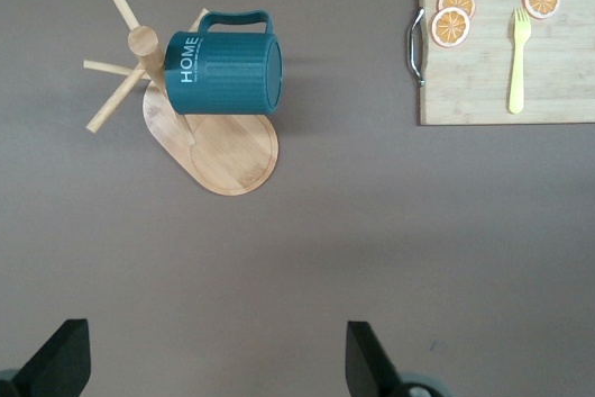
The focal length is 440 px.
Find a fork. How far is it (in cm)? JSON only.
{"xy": [522, 25], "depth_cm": 65.5}
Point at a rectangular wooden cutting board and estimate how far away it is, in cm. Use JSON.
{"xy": [464, 92], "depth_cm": 65.9}
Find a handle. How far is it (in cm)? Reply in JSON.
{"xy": [417, 20], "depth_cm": 65.4}
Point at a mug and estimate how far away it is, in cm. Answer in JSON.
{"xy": [217, 71], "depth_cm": 39.9}
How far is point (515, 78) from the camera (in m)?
0.66
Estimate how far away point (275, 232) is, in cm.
66.1
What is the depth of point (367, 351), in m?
0.13
